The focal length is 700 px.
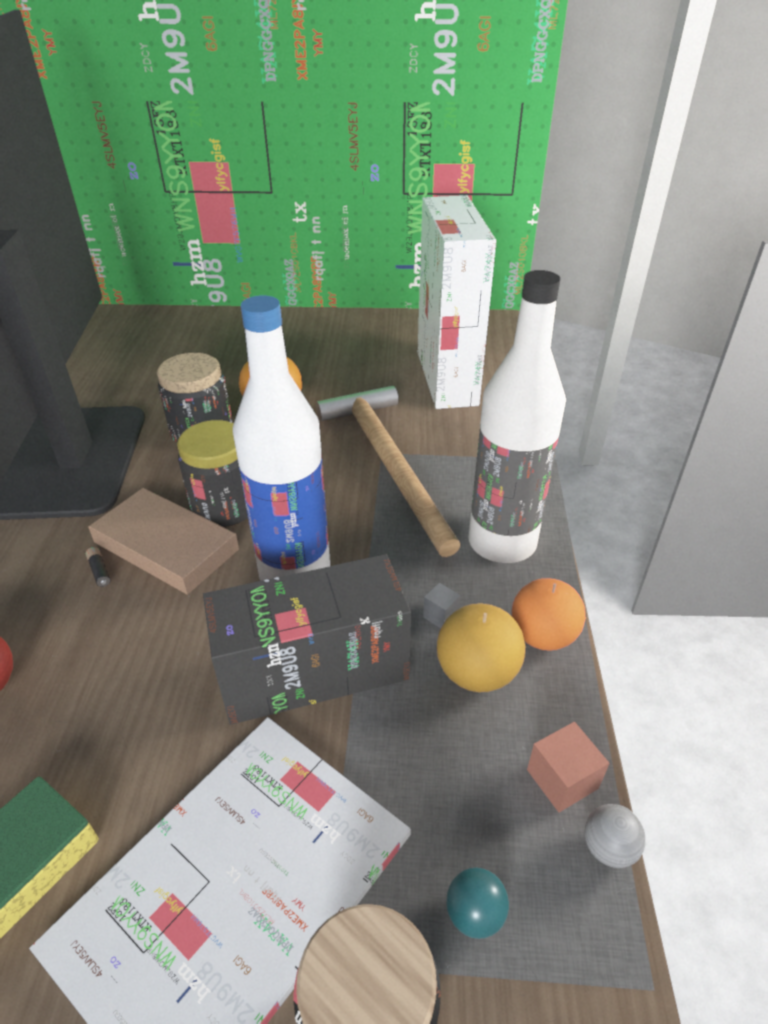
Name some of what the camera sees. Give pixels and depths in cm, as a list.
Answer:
- jar (192, 392): 85.5 cm
- box (308, 637): 56.2 cm

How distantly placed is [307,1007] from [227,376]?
845 millimetres

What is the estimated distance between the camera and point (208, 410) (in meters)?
0.875

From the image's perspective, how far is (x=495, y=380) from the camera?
64.2 cm

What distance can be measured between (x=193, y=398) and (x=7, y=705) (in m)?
0.400

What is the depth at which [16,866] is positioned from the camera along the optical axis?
19.32 inches

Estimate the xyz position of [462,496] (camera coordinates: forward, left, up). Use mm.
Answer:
(836, -94, 18)

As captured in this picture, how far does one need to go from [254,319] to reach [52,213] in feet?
1.674

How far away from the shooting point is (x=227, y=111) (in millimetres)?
1016

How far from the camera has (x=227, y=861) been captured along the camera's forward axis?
51.4 cm

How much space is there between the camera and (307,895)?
49.7 cm

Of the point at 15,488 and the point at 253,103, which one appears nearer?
the point at 15,488

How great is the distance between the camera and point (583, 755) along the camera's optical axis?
54.3cm

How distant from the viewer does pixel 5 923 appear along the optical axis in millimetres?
484

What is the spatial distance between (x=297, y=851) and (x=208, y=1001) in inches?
4.15

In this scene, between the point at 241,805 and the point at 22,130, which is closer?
the point at 241,805

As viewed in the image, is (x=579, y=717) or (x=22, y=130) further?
(x=22, y=130)

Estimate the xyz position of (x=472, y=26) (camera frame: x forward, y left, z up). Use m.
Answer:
(0.936, -0.118, 0.649)
